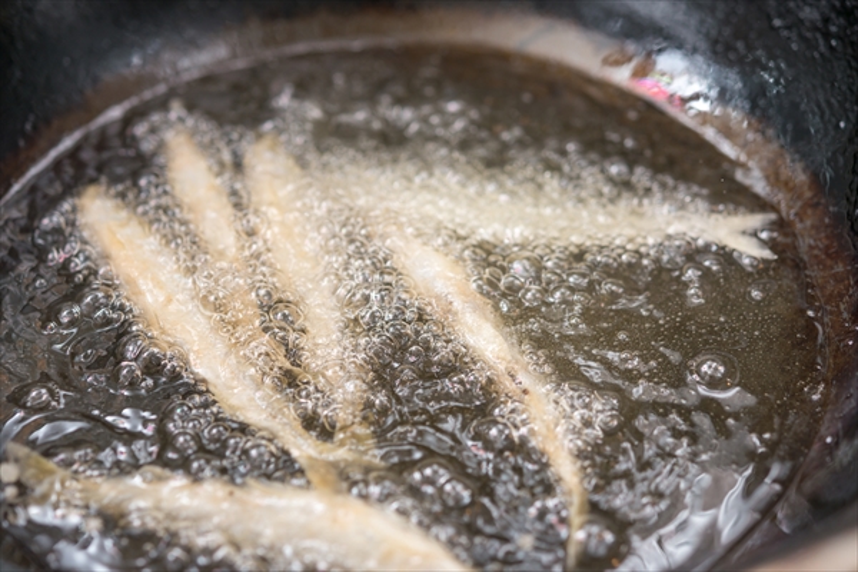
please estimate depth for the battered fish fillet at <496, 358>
~32.6 cm
